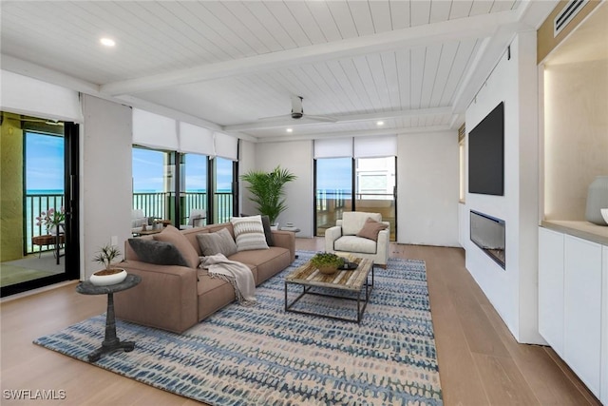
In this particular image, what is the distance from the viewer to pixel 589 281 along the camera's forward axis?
1560 mm

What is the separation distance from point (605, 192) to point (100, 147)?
5272 mm

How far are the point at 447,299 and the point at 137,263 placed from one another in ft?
10.6

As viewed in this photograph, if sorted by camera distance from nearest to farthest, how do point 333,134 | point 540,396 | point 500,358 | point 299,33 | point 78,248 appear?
1. point 540,396
2. point 500,358
3. point 299,33
4. point 78,248
5. point 333,134

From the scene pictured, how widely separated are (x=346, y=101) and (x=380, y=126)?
1920 millimetres

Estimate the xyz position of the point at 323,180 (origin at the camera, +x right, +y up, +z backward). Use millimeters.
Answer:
(508, 595, -7289)

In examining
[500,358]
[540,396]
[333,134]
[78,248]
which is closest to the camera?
[540,396]

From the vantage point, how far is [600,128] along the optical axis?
200 centimetres

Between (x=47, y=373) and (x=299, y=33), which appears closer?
(x=47, y=373)

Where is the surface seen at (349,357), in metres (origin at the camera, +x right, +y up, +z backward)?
(0.33, -1.13, -2.03)

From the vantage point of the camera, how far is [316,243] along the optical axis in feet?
21.0

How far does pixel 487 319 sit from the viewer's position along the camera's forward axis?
2.66 meters

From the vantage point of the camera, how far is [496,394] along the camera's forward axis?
167cm

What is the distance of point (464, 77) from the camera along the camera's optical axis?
3467mm

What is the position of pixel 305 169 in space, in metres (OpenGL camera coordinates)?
(0.04, 0.86, -7.21)

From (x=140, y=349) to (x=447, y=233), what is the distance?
5.88 m

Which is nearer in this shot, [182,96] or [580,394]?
[580,394]

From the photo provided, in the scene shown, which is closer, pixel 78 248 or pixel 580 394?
pixel 580 394

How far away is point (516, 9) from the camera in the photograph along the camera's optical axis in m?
2.14

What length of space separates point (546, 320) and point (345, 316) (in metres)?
1.54

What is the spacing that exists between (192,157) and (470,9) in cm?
519

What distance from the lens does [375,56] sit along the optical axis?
9.82 feet

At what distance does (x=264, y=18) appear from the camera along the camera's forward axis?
7.59 ft
